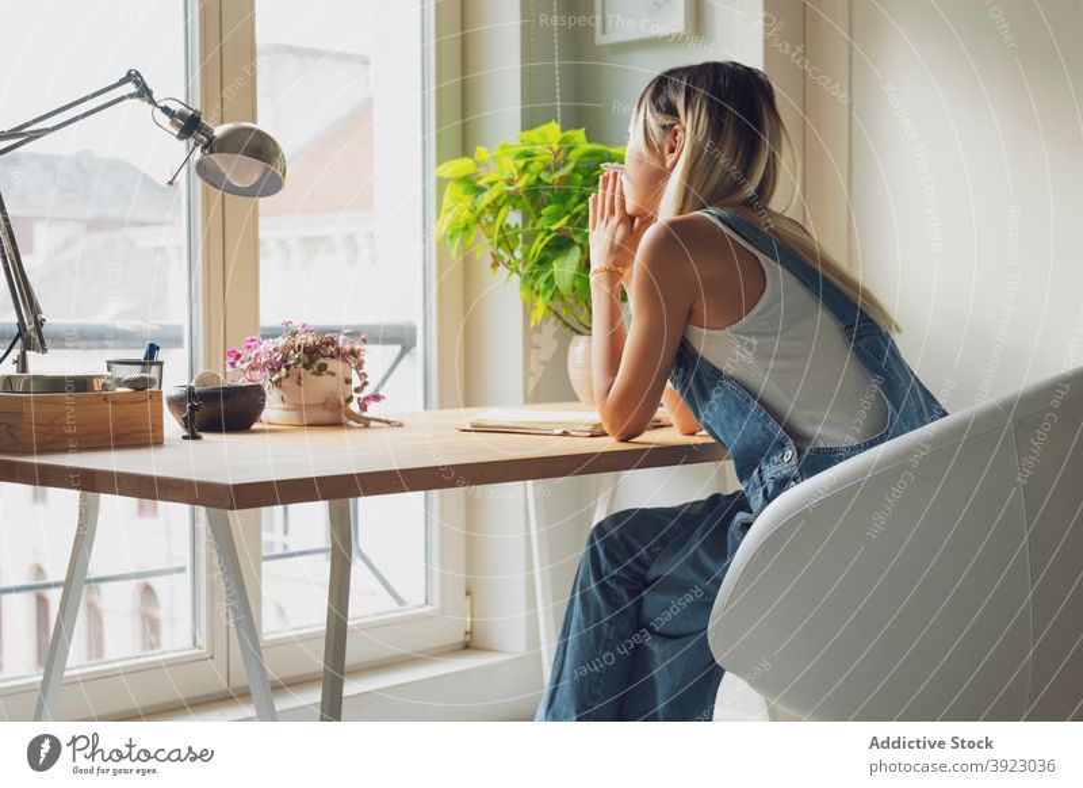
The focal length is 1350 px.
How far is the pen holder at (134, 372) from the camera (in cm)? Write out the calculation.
Edge pixels: (106, 372), (163, 372)
Real size ≈ 7.4 cm
Size in pixels = 163 − 106 = 57 px
Depth = focal length × real size / size in pixels = 1350 × 7.4 / 57 = 175.3 cm
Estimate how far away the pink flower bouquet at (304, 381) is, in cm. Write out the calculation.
Edge pixels: (227, 352), (400, 425)
Real size ≈ 28.0 cm
Size in pixels = √((400 − 227)² + (425 − 352)²) = 188 px
Depth = focal length × real size / size in pixels = 1350 × 28.0 / 188 = 201.1 cm
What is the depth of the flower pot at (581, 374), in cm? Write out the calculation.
Edge pixels: (578, 334), (582, 403)
Real size ≈ 12.0 cm
Size in pixels = √((582 − 578)² + (403 − 334)²) = 69 px
Depth = focal length × real size / size in pixels = 1350 × 12.0 / 69 = 234.8 cm
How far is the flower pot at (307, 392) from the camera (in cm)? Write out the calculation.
Edge pixels: (266, 392), (352, 392)
Real size ≈ 12.7 cm
Size in pixels = 352 − 266 = 86 px
Depth = focal length × real size / size in pixels = 1350 × 12.7 / 86 = 199.4 cm
